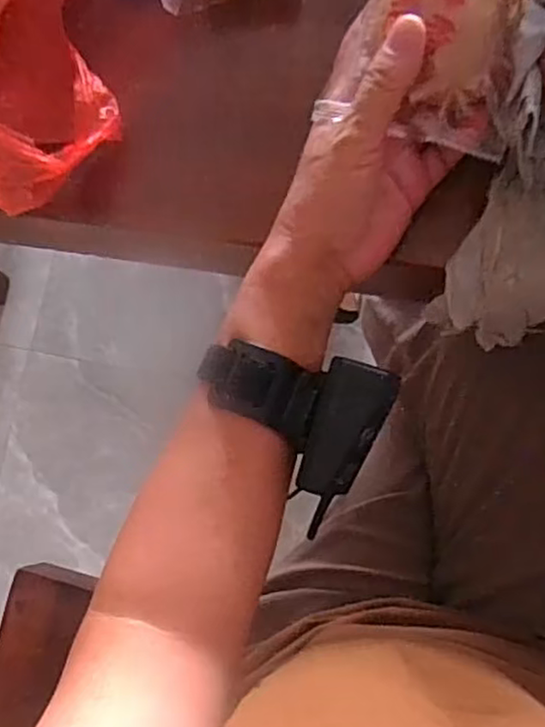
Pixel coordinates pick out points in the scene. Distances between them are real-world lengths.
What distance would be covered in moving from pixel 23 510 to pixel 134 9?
849 mm

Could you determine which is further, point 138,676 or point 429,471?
point 429,471

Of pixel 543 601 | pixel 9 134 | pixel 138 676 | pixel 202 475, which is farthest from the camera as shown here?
pixel 543 601

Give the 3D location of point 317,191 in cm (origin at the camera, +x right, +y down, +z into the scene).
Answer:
(2.2, -8.2, 33.8)

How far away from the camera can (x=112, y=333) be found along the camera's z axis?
3.734ft

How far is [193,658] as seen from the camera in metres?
0.300

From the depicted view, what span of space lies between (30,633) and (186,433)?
0.655 ft

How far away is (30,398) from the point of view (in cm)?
113.5

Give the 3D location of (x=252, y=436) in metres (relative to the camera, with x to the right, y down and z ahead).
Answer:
(-0.010, 0.037, 0.333)

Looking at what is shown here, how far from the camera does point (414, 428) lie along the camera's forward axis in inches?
20.21

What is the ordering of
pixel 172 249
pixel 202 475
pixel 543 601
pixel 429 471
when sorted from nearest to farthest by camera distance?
pixel 202 475, pixel 543 601, pixel 429 471, pixel 172 249

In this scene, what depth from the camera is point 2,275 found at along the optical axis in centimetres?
115.9

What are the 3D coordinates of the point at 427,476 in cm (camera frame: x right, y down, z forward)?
(11.5, 8.5, 49.8)

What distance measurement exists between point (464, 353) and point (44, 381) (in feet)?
2.808

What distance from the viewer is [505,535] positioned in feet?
1.457

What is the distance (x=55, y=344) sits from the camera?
3.774 feet

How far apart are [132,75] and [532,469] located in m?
0.391

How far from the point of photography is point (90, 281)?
1154mm

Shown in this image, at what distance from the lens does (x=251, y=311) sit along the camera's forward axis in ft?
1.126

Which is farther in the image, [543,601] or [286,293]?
[543,601]

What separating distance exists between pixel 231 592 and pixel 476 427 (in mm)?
221

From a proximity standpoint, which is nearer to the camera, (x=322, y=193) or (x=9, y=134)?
(x=322, y=193)

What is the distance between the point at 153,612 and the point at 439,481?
0.250m
